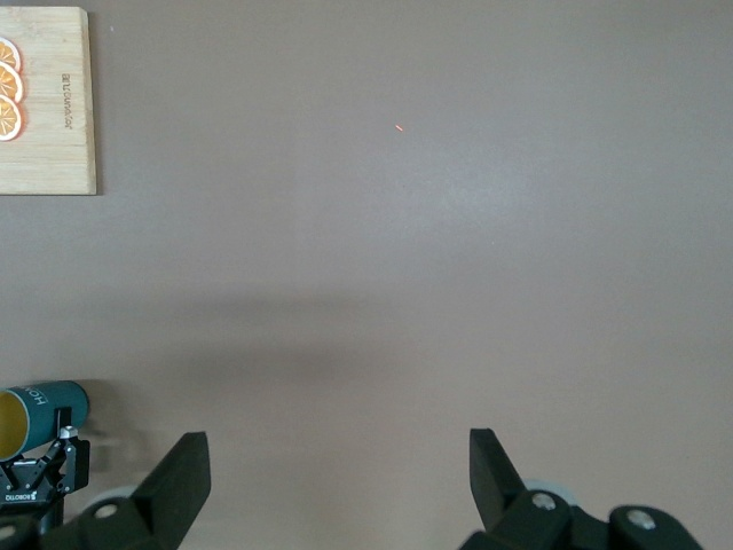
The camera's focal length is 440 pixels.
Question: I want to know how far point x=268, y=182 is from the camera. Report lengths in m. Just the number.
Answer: 0.593

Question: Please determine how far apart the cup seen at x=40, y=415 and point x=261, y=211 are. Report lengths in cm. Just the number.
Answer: 37.0

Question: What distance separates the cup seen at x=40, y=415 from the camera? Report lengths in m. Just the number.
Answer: 0.539

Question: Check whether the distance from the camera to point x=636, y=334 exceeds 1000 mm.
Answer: No.

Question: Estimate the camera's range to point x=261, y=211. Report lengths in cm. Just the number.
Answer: 59.7

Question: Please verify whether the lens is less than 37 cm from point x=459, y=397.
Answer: No.

